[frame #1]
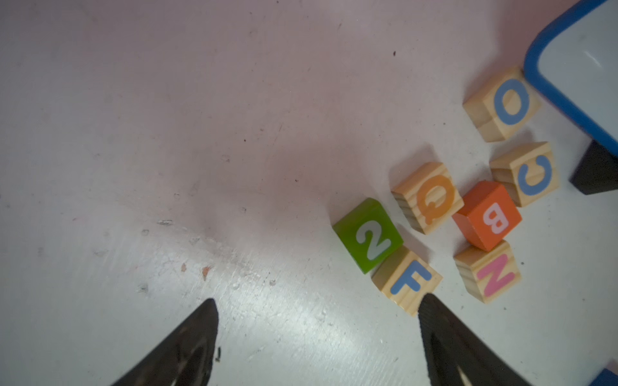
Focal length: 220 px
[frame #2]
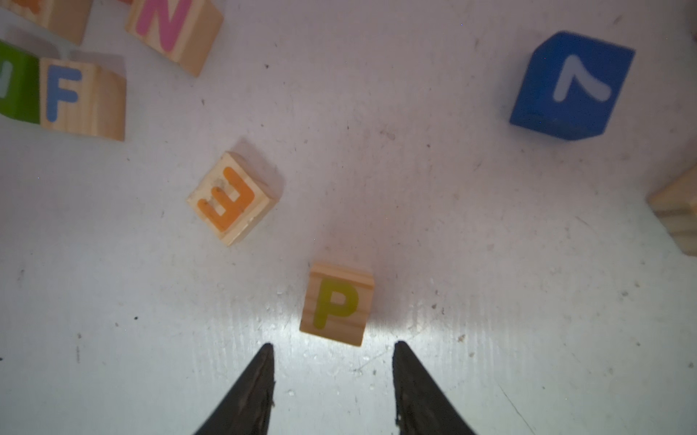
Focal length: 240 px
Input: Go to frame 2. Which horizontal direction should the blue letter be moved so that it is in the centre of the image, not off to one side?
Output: right
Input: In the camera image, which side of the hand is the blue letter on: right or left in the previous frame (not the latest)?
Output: right
